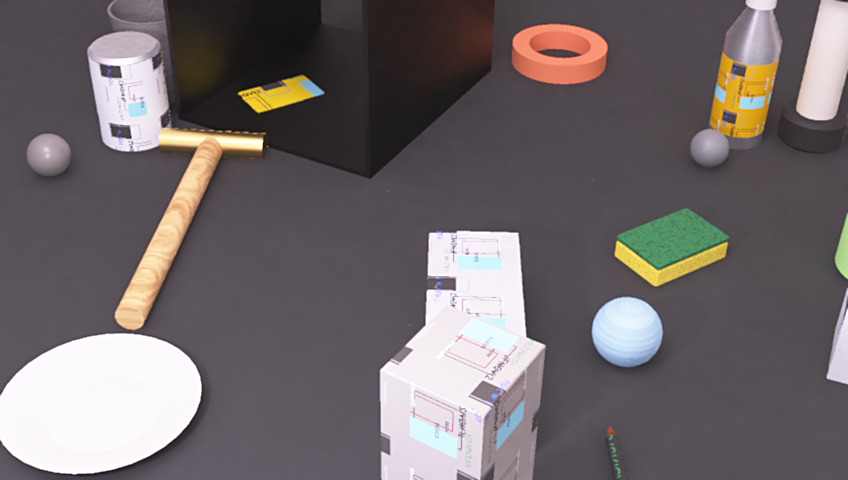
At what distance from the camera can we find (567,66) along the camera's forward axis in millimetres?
1318

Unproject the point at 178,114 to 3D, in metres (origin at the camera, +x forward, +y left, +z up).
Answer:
(1.245, 0.275, 0.140)

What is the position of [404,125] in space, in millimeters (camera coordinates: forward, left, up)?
(1188, 21, 122)

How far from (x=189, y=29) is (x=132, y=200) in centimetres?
21.6

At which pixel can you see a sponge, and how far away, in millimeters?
(671, 246), 1019 millimeters

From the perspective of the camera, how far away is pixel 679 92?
1318 mm

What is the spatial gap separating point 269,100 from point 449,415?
2.459 feet

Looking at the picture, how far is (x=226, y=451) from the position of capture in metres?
0.84

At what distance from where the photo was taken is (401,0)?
1.10 metres

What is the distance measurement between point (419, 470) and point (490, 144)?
2.063 ft

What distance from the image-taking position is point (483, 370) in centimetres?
61.0

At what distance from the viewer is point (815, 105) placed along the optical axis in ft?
3.90

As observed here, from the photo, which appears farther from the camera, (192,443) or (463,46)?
(463,46)

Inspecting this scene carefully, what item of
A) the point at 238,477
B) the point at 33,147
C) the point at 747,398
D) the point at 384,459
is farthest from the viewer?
the point at 33,147

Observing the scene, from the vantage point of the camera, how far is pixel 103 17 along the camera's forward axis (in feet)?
4.82

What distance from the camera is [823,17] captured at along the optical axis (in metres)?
1.14

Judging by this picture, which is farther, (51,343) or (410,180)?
(410,180)

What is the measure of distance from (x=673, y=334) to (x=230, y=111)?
0.57m
